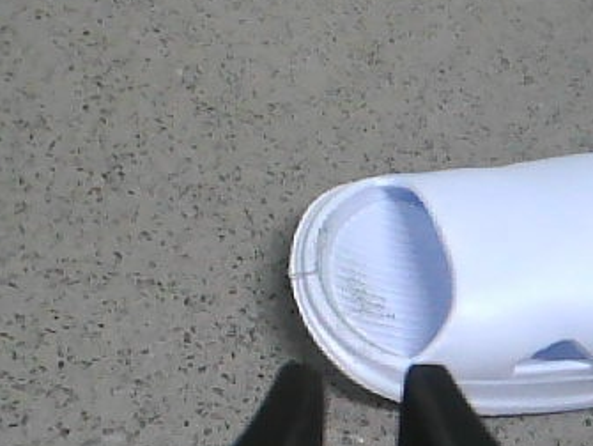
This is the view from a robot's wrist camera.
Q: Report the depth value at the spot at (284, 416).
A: 9.6 centimetres
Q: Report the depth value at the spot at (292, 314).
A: 31.7 centimetres
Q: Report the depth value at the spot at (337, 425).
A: 29.5 centimetres
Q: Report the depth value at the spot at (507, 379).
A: 29.7 centimetres
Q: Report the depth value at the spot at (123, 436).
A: 27.2 centimetres
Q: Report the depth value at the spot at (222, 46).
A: 39.0 centimetres
